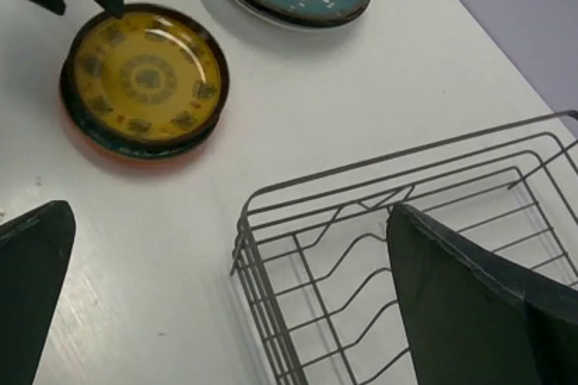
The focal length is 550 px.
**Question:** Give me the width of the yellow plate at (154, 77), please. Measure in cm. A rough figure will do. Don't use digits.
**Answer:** Fifteen centimetres

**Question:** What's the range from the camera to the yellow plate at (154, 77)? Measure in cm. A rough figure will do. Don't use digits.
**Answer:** Fifty-three centimetres

